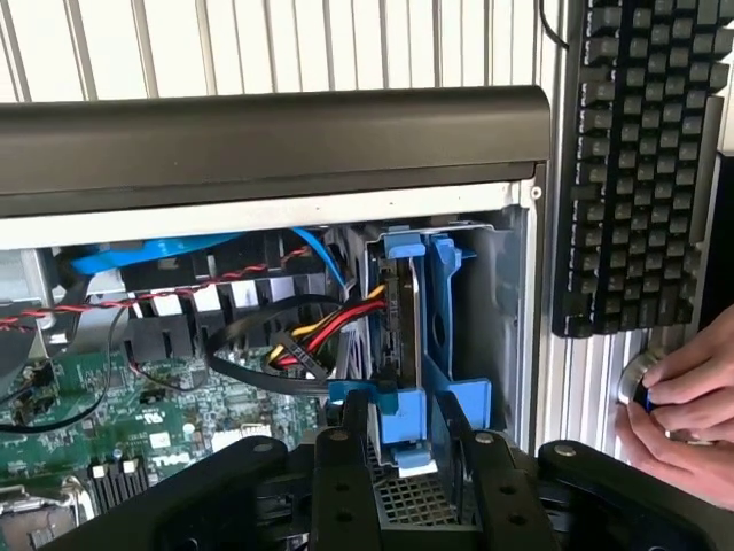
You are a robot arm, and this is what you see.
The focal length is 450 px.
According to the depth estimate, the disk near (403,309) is 20.7 cm from the camera.
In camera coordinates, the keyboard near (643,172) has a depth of 34.2 cm.
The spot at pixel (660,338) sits 42.9 cm from the camera.
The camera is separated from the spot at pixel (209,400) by 34.2 cm.
